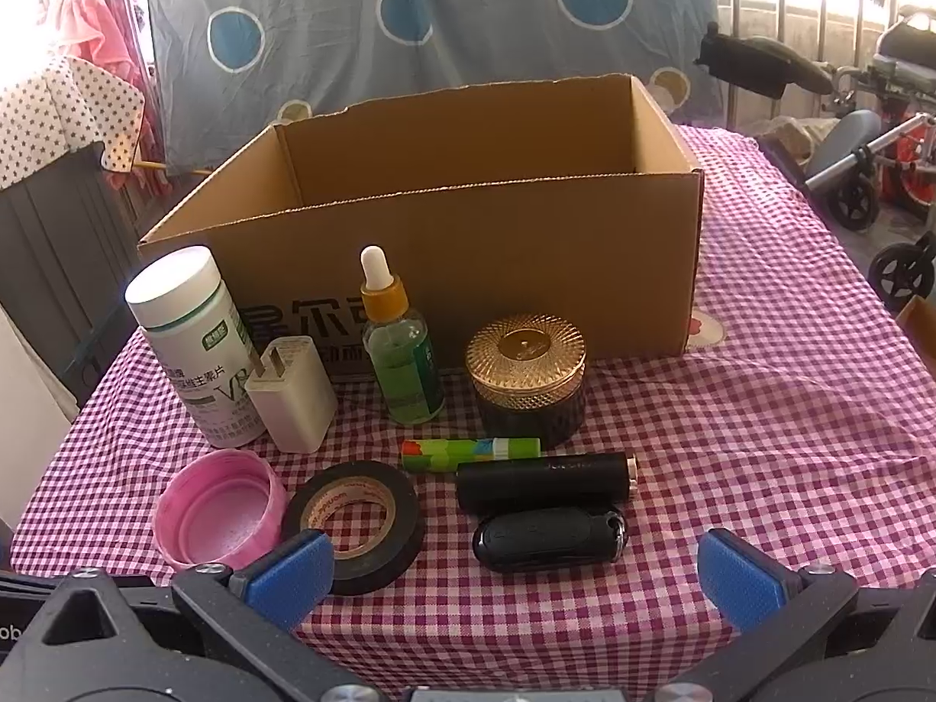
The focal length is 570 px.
**Question:** To get the key fob at pixel (x=545, y=537) sliding away from the white pill bottle at pixel (x=180, y=302), which side of it do I hit, right or left, camera view?
**Answer:** left

**Question:** Suppose a haze effect is added that grows stronger toward the bottom of the picture; which of the key fob at pixel (x=545, y=537) or the white pill bottle at pixel (x=180, y=302) looks hazier?
**Answer:** the key fob

**Question:** Which half of the photo could be discarded by mistake without losing the white pill bottle at pixel (x=180, y=302), right or left?
**Answer:** right

